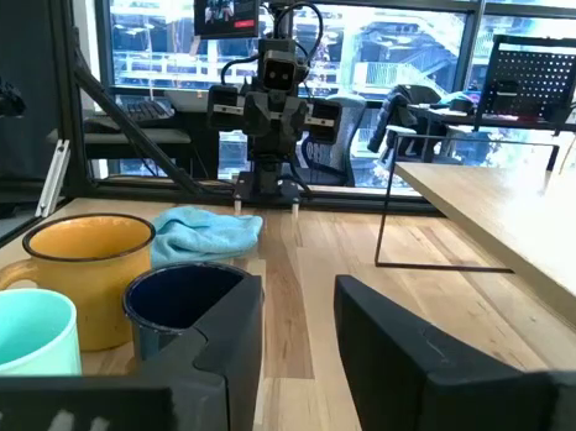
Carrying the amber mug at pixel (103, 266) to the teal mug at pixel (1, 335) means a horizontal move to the left in the frame.
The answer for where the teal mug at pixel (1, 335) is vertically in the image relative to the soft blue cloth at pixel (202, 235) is down.
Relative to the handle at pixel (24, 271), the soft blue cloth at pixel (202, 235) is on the right in the image.
